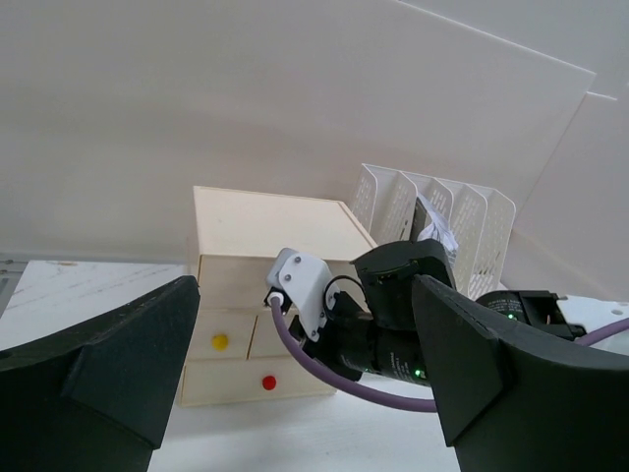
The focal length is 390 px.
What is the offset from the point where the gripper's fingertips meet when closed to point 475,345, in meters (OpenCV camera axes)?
(0.043, 0.008, -0.061)

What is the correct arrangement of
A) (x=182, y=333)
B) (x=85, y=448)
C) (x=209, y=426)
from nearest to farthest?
1. (x=85, y=448)
2. (x=182, y=333)
3. (x=209, y=426)

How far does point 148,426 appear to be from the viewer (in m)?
0.11

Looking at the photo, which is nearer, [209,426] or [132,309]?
[132,309]

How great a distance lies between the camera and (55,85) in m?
0.57

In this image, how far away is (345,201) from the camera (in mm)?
831

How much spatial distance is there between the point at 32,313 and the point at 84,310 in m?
0.07

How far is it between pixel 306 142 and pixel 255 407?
0.47 m

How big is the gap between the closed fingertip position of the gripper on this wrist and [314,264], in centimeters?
19.9

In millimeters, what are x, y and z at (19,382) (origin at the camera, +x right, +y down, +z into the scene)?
(-48, 22, 61)

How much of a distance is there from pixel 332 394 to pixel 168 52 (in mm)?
582

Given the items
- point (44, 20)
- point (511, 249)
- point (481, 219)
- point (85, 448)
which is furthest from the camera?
point (511, 249)

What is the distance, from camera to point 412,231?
0.69 metres

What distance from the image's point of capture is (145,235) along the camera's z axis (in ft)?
2.42

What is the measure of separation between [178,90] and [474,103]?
58.4 cm

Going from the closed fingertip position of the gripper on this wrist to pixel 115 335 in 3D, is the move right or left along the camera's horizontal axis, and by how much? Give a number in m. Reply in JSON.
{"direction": "left", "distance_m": 0.041}

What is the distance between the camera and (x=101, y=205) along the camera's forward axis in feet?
2.23

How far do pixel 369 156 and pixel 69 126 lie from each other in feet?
1.75

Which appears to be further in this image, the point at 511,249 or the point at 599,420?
the point at 511,249

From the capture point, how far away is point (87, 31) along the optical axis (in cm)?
54.8

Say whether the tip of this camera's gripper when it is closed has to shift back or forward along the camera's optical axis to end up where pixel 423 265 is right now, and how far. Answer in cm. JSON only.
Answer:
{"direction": "forward", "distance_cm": 13.8}

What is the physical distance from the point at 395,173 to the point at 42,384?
70.9 centimetres

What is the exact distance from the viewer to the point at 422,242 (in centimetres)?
30.6

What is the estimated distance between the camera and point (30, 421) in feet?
0.21

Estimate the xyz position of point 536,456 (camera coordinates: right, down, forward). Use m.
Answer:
(0.040, 0.039, 0.069)

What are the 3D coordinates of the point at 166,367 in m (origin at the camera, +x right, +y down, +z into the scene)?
(-0.046, 0.039, 0.118)

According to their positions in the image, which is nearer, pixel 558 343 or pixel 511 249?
pixel 558 343
